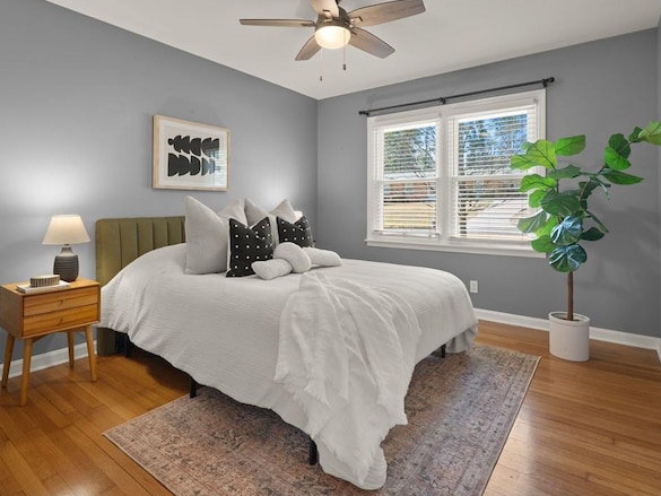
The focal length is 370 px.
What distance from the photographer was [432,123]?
13.8ft

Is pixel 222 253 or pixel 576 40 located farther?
pixel 576 40

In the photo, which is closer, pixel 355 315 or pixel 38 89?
pixel 355 315

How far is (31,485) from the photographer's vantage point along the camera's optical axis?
1553 mm

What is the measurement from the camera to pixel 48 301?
2270 mm

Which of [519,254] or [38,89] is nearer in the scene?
[38,89]

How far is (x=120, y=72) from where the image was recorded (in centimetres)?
303

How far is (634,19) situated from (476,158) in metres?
1.57

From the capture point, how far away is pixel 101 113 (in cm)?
293

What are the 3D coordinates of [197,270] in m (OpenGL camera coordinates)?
(-0.95, -0.16, -2.64)

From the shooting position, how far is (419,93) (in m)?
4.23

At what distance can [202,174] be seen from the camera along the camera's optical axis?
3.68 metres

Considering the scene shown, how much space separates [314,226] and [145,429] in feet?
11.8

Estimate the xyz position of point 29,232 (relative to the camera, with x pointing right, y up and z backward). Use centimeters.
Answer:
(-214, 11, -260)

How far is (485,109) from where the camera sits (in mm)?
3817

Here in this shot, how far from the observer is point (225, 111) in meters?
3.89

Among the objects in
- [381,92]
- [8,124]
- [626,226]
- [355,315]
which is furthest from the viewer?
[381,92]

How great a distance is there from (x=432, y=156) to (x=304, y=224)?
189cm

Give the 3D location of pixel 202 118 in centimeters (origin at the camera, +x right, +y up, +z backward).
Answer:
(-128, 130, -367)

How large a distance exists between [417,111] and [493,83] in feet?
2.70

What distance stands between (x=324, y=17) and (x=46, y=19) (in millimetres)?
2033

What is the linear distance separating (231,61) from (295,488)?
3730mm

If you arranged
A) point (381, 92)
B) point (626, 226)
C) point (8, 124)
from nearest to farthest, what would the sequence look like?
point (8, 124), point (626, 226), point (381, 92)
